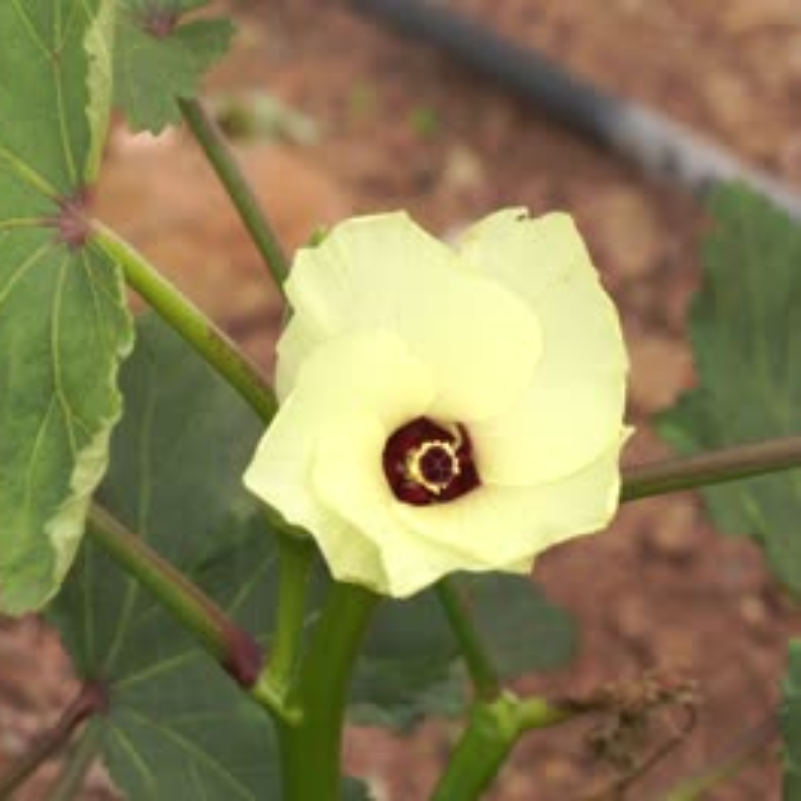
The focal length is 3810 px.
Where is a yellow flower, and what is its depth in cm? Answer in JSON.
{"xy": [444, 398], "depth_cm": 68.7}
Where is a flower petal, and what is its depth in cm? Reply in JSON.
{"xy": [565, 356], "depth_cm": 68.3}
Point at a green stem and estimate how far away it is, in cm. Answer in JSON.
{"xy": [189, 320], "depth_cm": 71.4}
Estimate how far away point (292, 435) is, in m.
0.67
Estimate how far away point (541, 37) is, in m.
1.59
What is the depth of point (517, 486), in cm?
67.9
